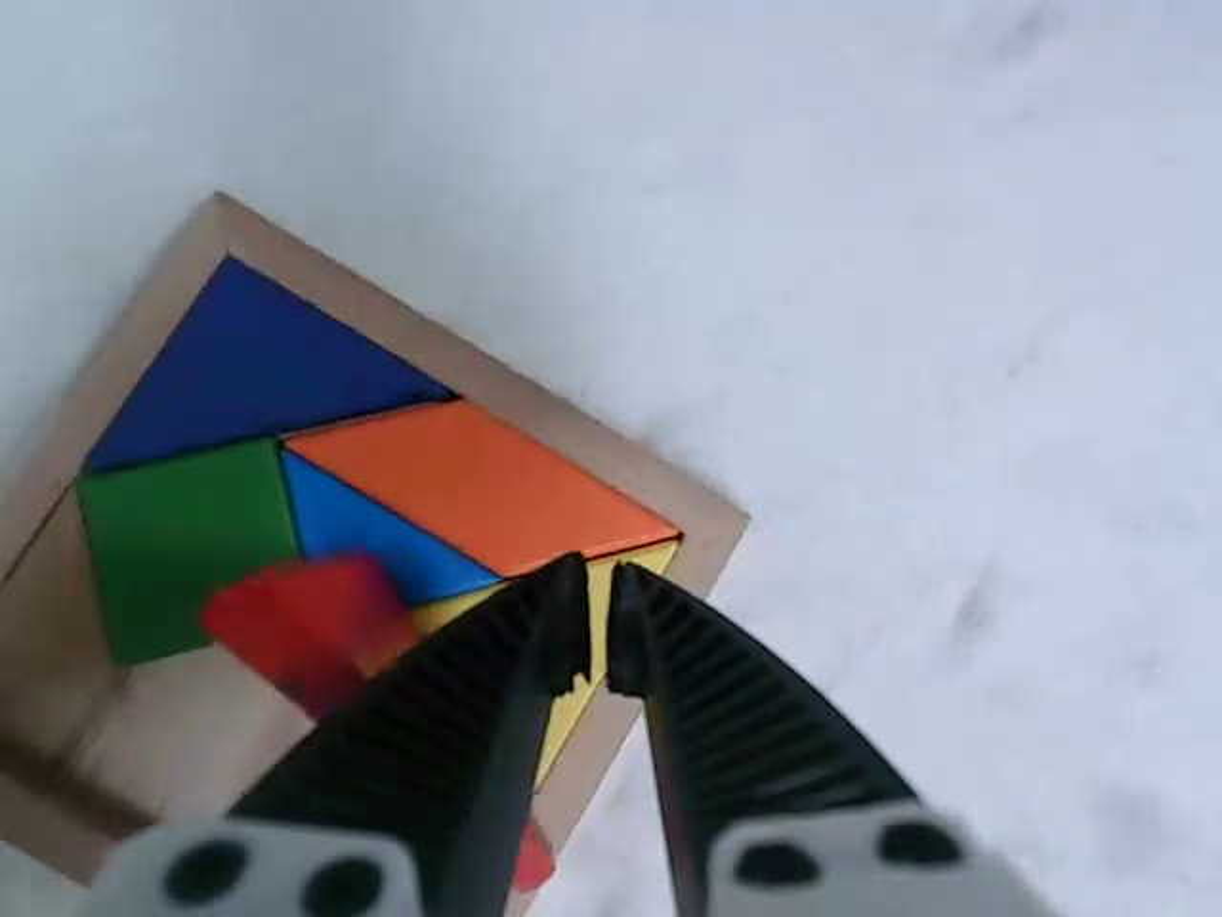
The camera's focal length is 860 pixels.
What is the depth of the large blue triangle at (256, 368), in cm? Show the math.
Physical span ≈ 3.8 cm
Endpoints: (233, 258), (270, 434)
Apparent span = √((270 - 233)² + (434 - 258)²) = 180 px
Depth = focal length · physical span / apparent span = 860 · 3.8 / 180 = 18.2 cm
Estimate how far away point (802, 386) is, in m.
0.20
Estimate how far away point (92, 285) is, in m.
0.18
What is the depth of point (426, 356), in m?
0.18
